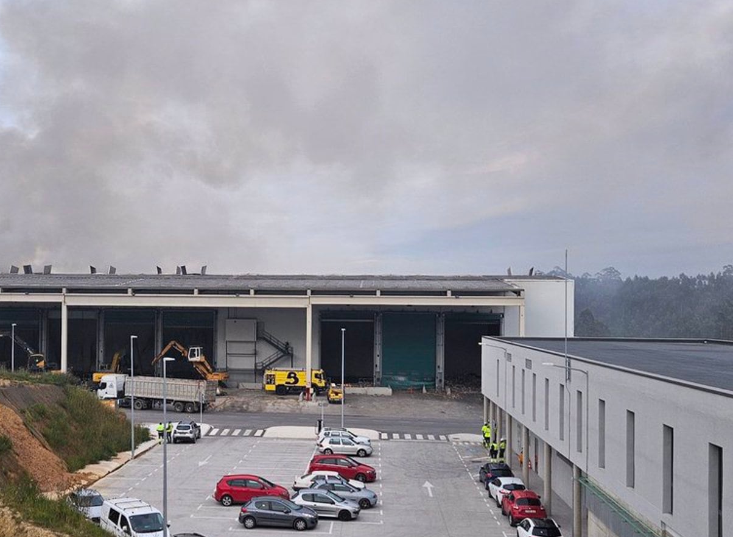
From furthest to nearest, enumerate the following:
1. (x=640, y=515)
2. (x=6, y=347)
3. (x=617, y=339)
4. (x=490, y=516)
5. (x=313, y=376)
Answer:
(x=6, y=347) → (x=313, y=376) → (x=617, y=339) → (x=490, y=516) → (x=640, y=515)

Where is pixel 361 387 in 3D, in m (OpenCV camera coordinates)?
(-0.38, 10.43, 71.86)

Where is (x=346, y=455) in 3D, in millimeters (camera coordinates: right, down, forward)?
(-1017, 9762, 42998)

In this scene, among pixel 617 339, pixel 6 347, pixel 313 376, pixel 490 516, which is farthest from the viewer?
pixel 6 347

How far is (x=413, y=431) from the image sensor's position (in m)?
53.3

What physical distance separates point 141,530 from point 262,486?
7.74 meters

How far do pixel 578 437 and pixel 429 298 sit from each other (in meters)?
43.0

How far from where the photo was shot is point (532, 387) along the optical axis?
109 feet

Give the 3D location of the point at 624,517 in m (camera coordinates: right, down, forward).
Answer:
(6.41, 6.15, 20.32)

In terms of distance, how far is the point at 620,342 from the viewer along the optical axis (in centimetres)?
4865

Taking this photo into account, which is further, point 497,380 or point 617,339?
point 617,339

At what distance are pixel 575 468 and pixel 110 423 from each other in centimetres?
2770

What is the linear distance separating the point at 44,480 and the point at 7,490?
11.9 metres

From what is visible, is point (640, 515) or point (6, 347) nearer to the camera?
point (640, 515)

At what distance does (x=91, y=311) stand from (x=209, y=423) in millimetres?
31186

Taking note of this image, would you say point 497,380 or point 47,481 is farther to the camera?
point 497,380

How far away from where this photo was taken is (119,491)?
110 feet

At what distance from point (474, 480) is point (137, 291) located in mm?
44498

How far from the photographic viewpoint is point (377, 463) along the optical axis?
1641 inches

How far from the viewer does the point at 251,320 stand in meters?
77.7

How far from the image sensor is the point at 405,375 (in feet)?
249

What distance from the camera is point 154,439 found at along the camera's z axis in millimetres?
47646

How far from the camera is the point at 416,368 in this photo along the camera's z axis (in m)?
76.0
